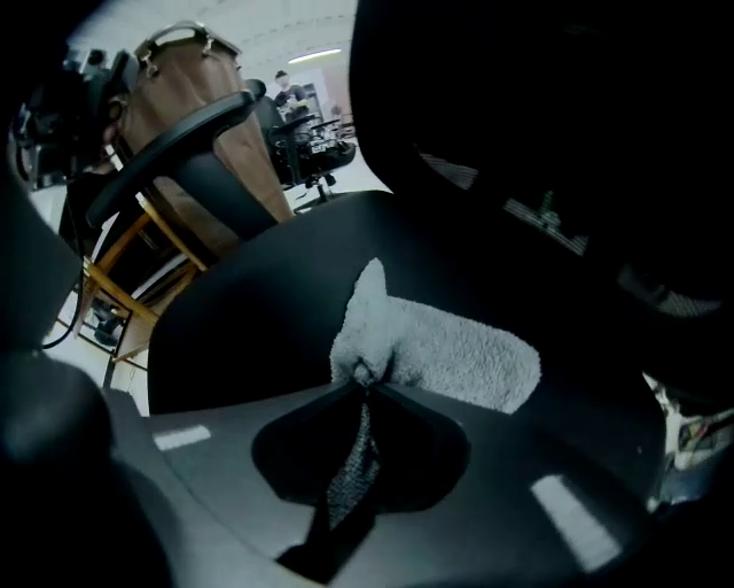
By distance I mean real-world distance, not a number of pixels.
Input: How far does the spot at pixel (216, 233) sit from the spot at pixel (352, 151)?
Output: 35.0 inches
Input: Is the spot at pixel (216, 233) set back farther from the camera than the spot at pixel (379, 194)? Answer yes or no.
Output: Yes
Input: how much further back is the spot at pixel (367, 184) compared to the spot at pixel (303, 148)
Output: 34.3 inches
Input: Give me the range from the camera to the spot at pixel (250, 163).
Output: 15.7 inches
